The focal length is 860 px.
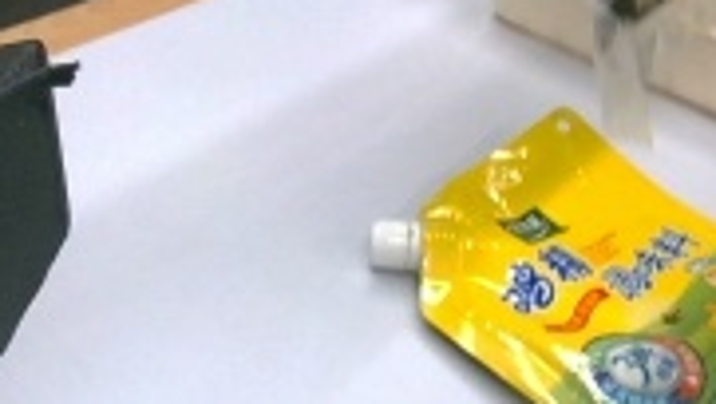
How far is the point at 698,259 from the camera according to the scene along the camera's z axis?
370 mm

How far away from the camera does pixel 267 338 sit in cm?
33.4

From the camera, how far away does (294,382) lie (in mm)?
319

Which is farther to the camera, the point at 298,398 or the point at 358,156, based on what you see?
the point at 358,156

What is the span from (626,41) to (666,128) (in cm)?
23.1

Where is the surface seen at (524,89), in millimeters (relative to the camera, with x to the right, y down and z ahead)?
(96, -66, 494)

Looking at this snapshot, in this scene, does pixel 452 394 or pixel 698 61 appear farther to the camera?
pixel 698 61

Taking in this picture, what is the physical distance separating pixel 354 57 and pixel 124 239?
0.639 ft

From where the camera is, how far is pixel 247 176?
0.410 m

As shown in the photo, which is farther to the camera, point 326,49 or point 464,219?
point 326,49

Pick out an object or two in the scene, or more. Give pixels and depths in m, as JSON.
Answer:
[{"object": "yellow spouted pouch", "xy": [646, 350], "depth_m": 0.316}]

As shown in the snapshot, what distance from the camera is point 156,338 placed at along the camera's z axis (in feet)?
1.081

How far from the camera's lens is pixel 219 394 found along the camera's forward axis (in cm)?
31.2

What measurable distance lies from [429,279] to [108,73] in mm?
227

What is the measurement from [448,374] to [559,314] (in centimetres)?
4.8

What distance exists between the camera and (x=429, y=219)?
0.368 metres

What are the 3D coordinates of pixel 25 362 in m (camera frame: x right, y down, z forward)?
(-0.120, 0.058, 0.316)

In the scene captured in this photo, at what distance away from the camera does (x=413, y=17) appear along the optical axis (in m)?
0.550
